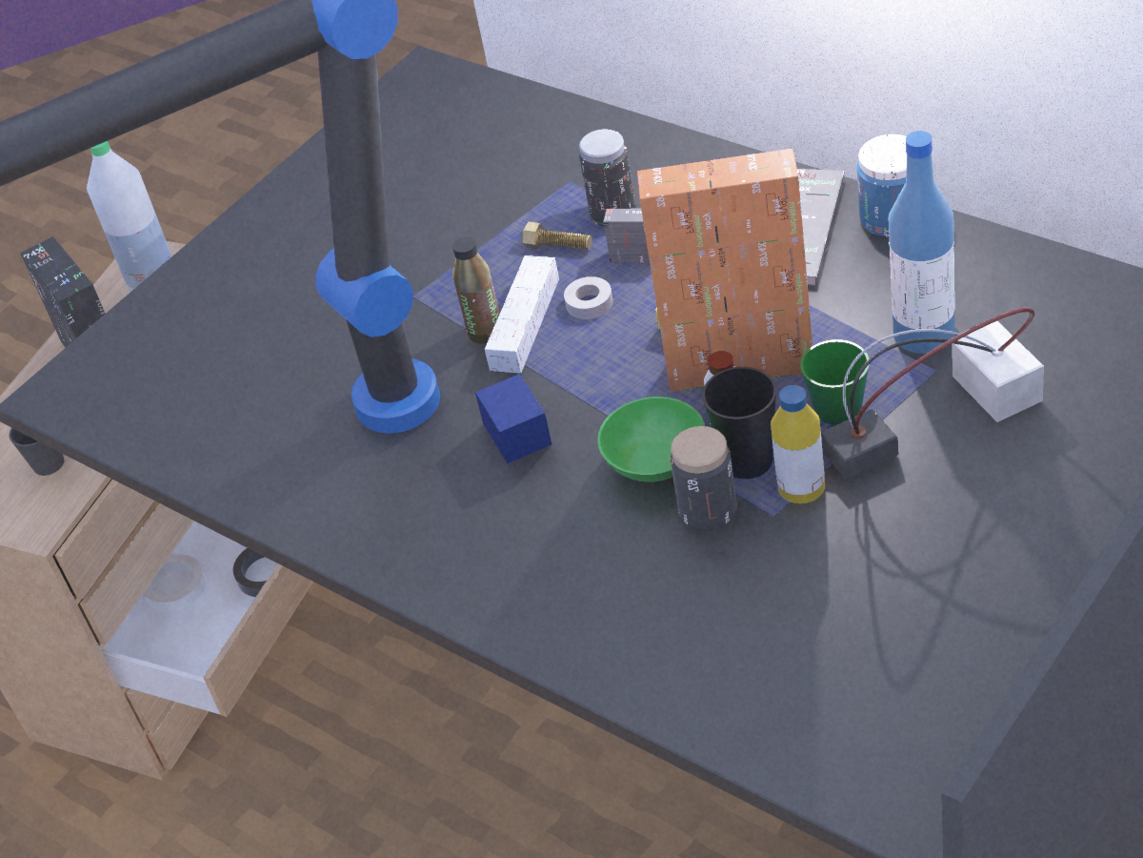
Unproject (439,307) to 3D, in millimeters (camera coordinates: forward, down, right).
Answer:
(2570, -163, -177)

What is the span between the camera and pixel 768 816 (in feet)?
9.94

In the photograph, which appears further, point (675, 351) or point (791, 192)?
point (675, 351)

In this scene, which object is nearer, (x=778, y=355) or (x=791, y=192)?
(x=791, y=192)

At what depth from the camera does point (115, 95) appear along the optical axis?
2073mm

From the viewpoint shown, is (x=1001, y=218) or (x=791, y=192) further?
(x=1001, y=218)

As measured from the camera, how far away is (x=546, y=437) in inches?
92.32

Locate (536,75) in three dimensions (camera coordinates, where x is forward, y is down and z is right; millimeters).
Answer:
(3146, -578, -57)

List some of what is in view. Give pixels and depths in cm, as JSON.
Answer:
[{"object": "bolt", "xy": [552, 237], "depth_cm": 260.5}]

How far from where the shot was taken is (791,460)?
7.152ft

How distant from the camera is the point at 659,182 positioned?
2189mm

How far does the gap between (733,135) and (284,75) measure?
204.7cm

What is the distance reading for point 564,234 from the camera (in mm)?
2601

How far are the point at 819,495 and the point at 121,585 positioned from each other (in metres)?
1.28

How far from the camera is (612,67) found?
3019mm

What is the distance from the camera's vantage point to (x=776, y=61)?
279.3 centimetres

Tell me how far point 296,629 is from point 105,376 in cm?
98.4

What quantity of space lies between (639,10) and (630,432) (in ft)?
2.79
